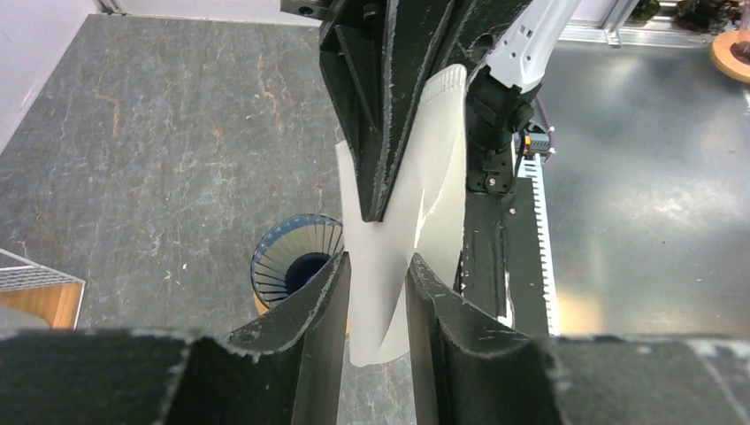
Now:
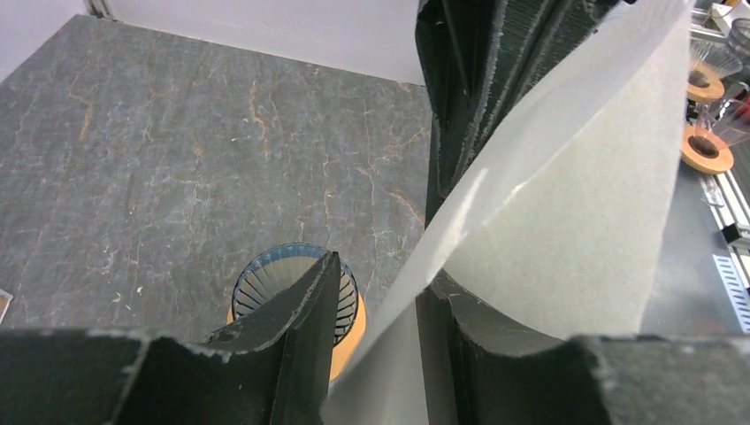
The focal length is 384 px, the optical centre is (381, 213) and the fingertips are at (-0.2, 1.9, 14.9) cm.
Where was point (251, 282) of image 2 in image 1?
[268, 254]
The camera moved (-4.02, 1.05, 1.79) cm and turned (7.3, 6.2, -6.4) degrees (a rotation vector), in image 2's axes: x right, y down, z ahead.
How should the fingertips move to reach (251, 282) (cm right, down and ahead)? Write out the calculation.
Same point in image 1: (268, 254)
Lens distortion: small
With the camera's turn undone = (268, 254) rotated by (-7.3, -6.2, 6.4) degrees = (211, 291)
Parallax in x = 211 - 251 = -40 px
Pixels from centre = 211 - 381 = -170 px
Depth = (focal length · move right - pixels from centre · move ahead) / parallax = (384 · (-4.02) - (-170) · 1.79) / (-40) = (-1543.68 - (-304.3)) / (-40) = -1239.38 / (-40) = 31.0 cm
Right of the camera = (x - centre x) · depth / focal length = (251 - 381) · 31.0 / 384 = -10.5 cm
Down from the camera = (y - centre y) · depth / focal length = (282 - 213) · 31.0 / 384 = 5.6 cm
Offset = (right, down, depth) - fingertips = (-10.5, 5.6, 31.0) - (-0.2, 1.9, 14.9) = (-10.3, 3.7, 16.1) cm
Between the fingers? no
